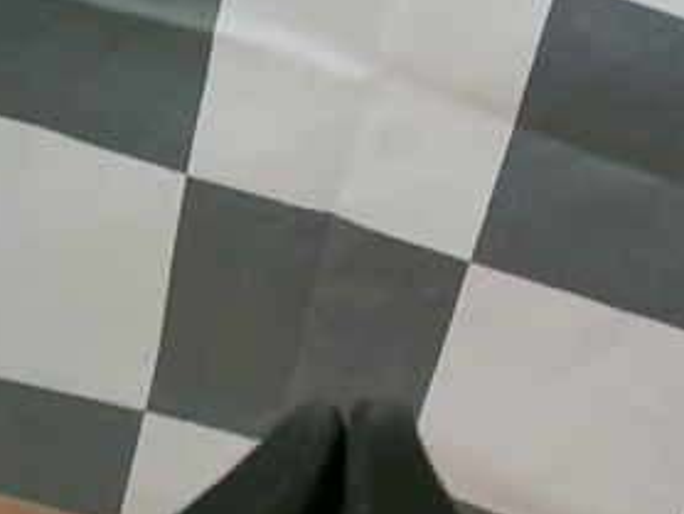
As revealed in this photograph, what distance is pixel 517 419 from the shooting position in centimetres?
53.1

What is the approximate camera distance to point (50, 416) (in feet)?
1.95

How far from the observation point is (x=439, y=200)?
1.599 feet

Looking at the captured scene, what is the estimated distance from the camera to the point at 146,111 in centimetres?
50.2

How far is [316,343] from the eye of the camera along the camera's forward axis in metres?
0.55

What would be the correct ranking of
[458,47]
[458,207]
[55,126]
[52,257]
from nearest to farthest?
[458,47] < [458,207] < [55,126] < [52,257]

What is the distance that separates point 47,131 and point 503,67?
24.3cm

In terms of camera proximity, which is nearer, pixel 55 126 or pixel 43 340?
pixel 55 126

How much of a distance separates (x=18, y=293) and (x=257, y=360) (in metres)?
0.14

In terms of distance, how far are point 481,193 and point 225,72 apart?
0.467 feet

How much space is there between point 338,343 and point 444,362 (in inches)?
2.37

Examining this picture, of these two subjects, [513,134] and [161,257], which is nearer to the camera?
[513,134]

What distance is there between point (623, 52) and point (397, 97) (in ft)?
0.37

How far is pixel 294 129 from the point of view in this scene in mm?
491

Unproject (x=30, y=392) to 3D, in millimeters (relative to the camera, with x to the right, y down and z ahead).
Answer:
(-180, 78, 590)

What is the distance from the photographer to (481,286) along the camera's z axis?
0.50 meters

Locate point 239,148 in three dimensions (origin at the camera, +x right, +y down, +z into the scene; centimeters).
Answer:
(-5.2, -5.7, 50.1)

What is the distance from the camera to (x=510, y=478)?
1.808ft

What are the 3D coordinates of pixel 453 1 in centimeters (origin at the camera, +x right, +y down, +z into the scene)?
(5.2, -12.0, 43.6)

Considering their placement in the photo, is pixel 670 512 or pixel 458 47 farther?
pixel 670 512

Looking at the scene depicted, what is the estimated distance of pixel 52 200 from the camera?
1.762ft

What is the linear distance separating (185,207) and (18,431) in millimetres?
185

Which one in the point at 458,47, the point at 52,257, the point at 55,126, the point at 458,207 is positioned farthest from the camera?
the point at 52,257
